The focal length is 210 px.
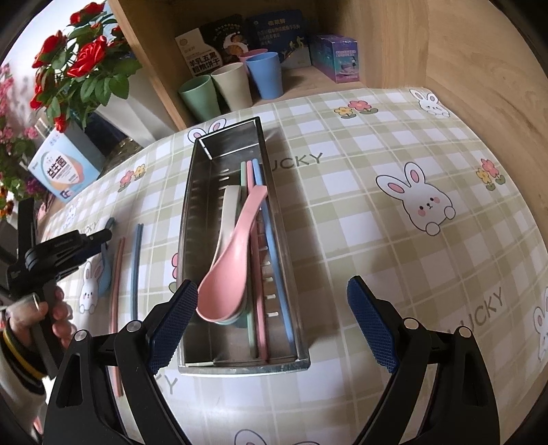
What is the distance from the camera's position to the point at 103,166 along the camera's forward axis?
0.49 metres

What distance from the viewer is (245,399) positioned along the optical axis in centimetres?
13.3

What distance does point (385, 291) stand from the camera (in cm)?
15.5

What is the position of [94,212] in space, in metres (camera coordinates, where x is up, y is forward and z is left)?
(0.032, 0.335, 0.376)

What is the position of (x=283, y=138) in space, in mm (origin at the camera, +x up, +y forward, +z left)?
(128, 286, -18)

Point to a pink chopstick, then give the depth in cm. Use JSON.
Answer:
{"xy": [116, 274], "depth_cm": 23.1}

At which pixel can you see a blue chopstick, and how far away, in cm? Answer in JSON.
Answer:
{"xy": [136, 267], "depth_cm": 23.0}

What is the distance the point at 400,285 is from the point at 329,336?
0.07 m

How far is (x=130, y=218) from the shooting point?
28.3cm

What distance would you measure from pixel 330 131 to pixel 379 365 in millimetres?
289

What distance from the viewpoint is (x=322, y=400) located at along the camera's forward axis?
12.1cm

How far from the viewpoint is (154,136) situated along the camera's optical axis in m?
0.38

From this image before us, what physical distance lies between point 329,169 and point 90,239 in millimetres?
326

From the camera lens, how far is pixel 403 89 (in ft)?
1.00

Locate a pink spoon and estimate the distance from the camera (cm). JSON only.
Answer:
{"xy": [233, 259], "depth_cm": 17.6}

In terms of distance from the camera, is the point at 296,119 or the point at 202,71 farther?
the point at 202,71

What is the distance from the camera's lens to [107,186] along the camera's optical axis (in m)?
0.37

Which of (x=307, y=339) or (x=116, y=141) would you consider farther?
(x=116, y=141)

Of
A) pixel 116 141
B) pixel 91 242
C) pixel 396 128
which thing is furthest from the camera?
pixel 116 141

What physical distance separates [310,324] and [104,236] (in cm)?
28.8
